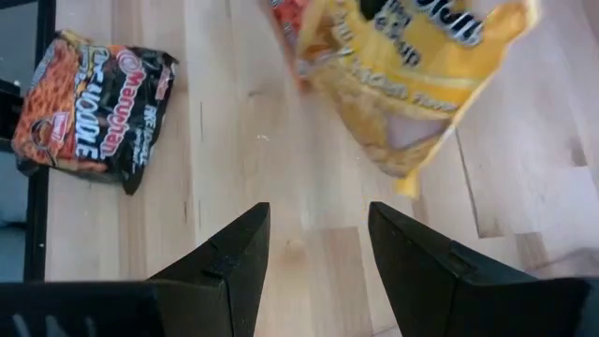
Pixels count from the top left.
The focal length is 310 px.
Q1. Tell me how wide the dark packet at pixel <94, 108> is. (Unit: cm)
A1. Roughly 11.4 cm.

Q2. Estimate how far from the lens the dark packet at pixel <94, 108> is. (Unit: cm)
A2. Approximately 25.0 cm.

